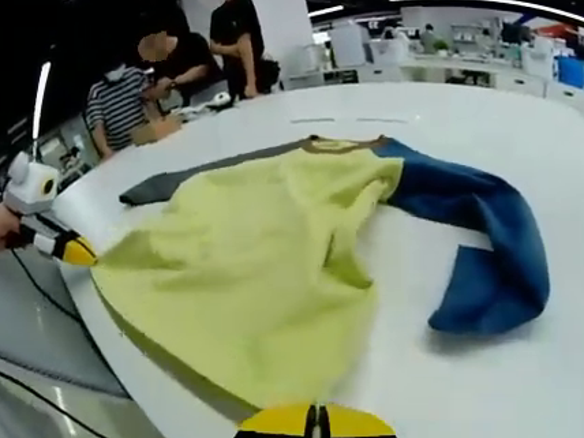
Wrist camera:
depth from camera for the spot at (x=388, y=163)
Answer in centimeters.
Depth: 27.6 cm.
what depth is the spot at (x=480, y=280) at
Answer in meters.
Estimated at 0.157 m.
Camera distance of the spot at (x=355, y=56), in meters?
That's 2.255 m.
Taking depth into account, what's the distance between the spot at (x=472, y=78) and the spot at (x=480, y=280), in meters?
Estimated: 5.245 m.
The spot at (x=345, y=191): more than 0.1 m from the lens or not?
Yes.
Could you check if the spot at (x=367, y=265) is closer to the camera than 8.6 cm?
No.
